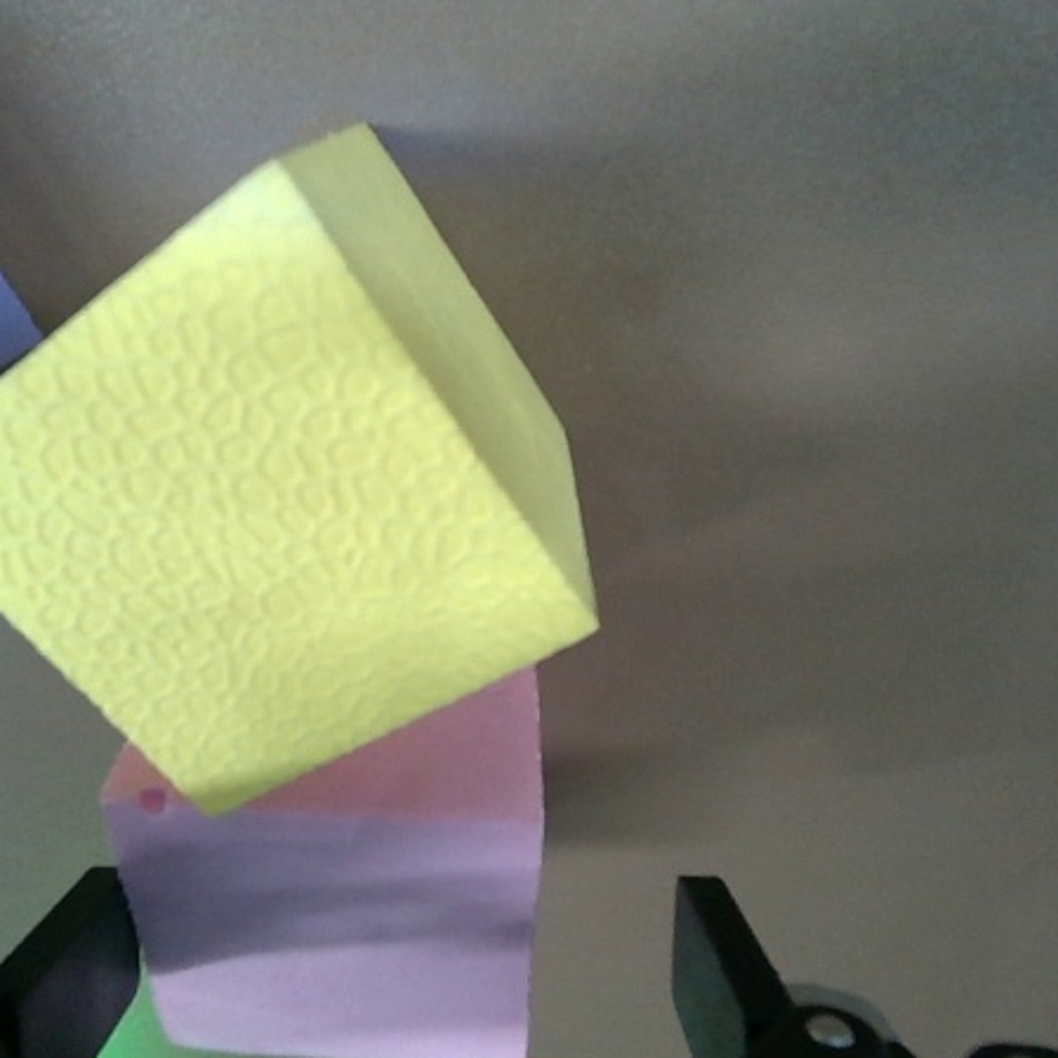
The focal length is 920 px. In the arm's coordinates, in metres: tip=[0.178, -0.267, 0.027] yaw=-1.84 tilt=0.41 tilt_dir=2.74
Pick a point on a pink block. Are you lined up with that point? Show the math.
Pink block: at (342, 906)
Where the gripper would land: (407, 920)
Error right in the image ≈ -0.006 m
Error up in the image ≈ 0.025 m
Image right, in the arm's axes = (cos(yaw), sin(yaw)) = (cos(-1.84), sin(-1.84)) = (-0.266, -0.964)
Image up, in the arm's axes = (-sin(yaw), cos(yaw)) = (0.964, -0.266)
Move = error right × image right + error up × image up = -0.006 × (-0.266, -0.964) + 0.025 × (0.964, -0.266) = (0.026, -0.001) m
Target = tip + move = (0.178, -0.267) + (0.026, -0.001) = (0.204, -0.268) m
Distance to move = √(0.026² + (-0.001)²) = 0.026 m
Lined up (within 0.02 m)? 0.026 ≥ 0.02, so no
